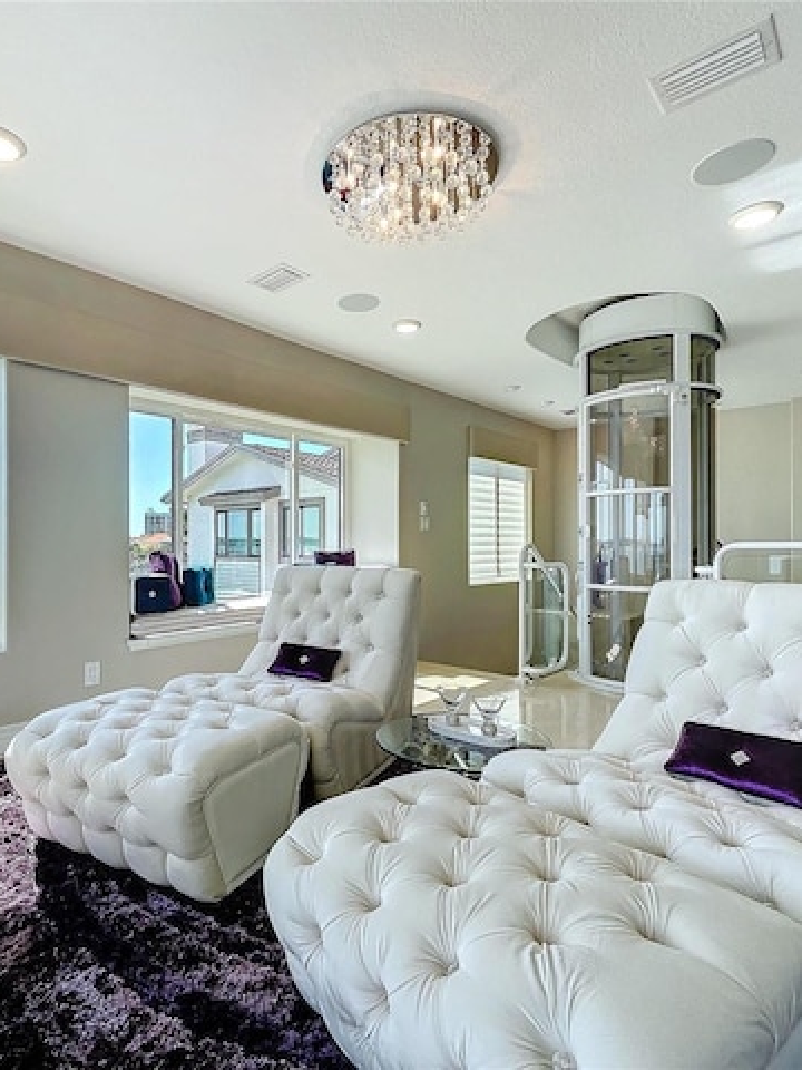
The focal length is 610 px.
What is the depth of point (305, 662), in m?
2.619
